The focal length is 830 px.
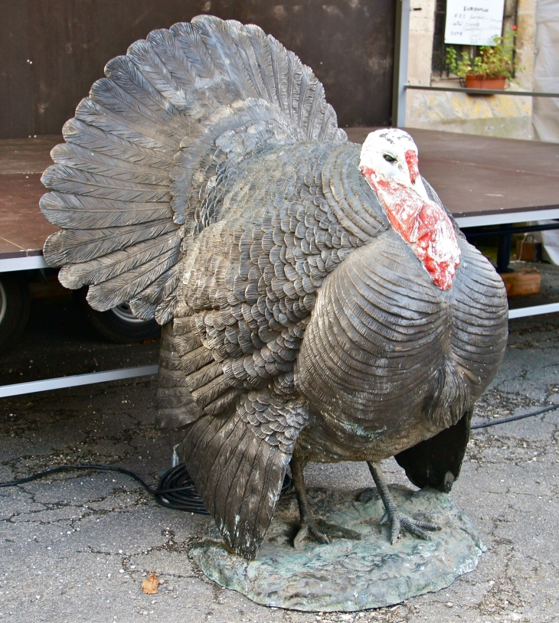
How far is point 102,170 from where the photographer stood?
9.59ft

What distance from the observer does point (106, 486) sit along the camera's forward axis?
337 centimetres

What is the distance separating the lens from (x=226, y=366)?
245 centimetres

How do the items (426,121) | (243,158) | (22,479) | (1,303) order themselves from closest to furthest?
(243,158) < (22,479) < (1,303) < (426,121)

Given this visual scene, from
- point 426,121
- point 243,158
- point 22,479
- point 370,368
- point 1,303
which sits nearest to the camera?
point 370,368

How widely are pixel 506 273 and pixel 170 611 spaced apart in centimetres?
421

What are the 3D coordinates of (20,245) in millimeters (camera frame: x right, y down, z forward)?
(-927, -237, 2975)

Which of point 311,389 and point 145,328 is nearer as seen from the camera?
point 311,389

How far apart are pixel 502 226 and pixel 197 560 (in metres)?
4.05

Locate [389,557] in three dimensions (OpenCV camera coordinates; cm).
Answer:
(35, 79, 265)

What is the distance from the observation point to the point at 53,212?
2.85 m

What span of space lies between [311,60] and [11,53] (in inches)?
84.5

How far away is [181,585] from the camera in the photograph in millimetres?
2664

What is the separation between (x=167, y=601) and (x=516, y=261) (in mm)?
5249

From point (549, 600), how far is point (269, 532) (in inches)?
36.2

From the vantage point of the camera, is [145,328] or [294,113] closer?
[294,113]

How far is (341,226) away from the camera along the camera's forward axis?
2219 mm

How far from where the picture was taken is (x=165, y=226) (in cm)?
288

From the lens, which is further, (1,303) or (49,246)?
(1,303)

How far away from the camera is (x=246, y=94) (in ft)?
10.2

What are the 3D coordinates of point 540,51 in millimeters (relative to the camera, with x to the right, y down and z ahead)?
(2262, -2255, 7215)

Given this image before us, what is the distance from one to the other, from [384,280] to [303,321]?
28cm

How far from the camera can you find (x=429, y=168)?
4781 millimetres
